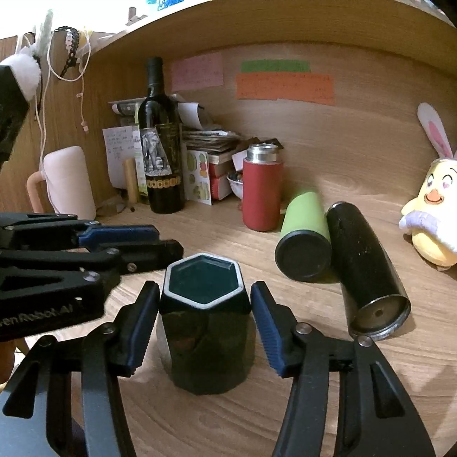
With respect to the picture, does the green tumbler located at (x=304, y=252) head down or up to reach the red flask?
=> Up.
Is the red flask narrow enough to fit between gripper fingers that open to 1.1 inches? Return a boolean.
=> False
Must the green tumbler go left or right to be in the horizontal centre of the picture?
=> Left.
